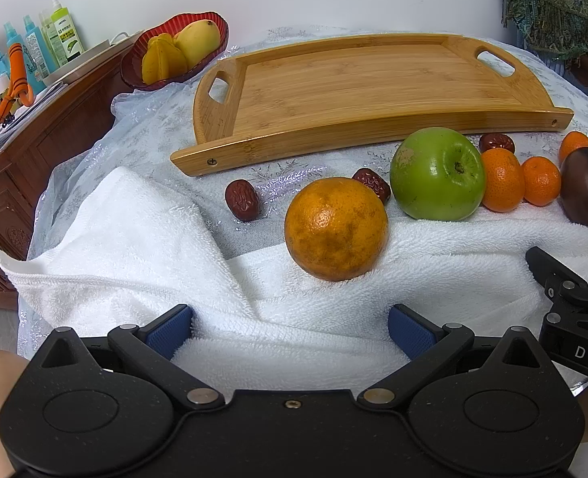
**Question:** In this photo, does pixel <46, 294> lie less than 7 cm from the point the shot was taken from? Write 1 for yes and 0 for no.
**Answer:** 0

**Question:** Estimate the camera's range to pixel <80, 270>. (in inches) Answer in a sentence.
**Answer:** Pixel <80, 270> appears at a camera distance of 7 in.

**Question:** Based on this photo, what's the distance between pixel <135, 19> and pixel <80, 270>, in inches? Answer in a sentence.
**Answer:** In the real scene, pixel <135, 19> and pixel <80, 270> are separated by 29 in, point to point.

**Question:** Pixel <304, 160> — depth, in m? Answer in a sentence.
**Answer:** The distance between the lens and pixel <304, 160> is 0.22 m.

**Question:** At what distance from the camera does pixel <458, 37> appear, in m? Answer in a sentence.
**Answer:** Measured from the camera, pixel <458, 37> is 0.32 m away.

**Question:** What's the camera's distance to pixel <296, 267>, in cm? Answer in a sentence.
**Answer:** The camera sees pixel <296, 267> at a depth of 16 cm.

